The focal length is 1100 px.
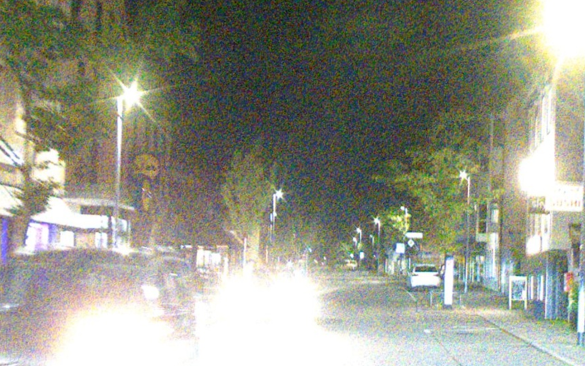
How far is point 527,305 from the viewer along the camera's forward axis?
37.9 meters

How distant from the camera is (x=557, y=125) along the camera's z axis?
1311 inches

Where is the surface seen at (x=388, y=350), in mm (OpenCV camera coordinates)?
(1793, 2997, 20510)

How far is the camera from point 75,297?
36.8 feet

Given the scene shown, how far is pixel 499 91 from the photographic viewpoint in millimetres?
55859

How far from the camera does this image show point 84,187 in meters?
41.0

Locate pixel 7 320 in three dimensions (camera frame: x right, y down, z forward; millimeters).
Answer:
(-2428, 1126, 9573)

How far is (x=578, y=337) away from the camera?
23.9m

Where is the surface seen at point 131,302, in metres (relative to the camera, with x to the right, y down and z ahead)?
(-1.50, 1.07, 10.45)

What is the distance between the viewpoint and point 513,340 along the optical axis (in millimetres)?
23422

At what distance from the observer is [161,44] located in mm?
16469

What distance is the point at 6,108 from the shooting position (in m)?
28.4
